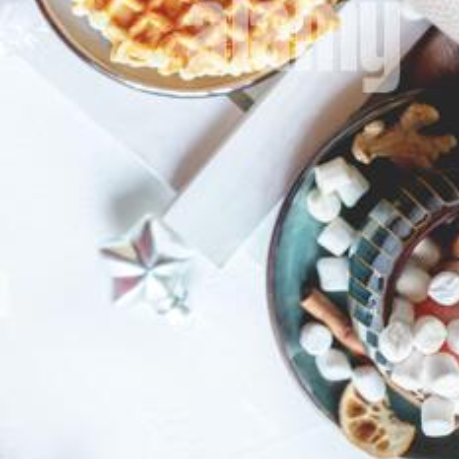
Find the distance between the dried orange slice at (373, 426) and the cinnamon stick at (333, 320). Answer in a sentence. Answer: In the real scene, the dried orange slice at (373, 426) and the cinnamon stick at (333, 320) are separated by 42 mm, point to point.
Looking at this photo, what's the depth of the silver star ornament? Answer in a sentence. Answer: The distance between the lens and the silver star ornament is 649 mm.
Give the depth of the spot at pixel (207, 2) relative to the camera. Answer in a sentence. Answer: By my estimate, the spot at pixel (207, 2) is 589 mm from the camera.
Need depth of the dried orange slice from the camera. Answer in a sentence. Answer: The dried orange slice is at a depth of 631 mm.
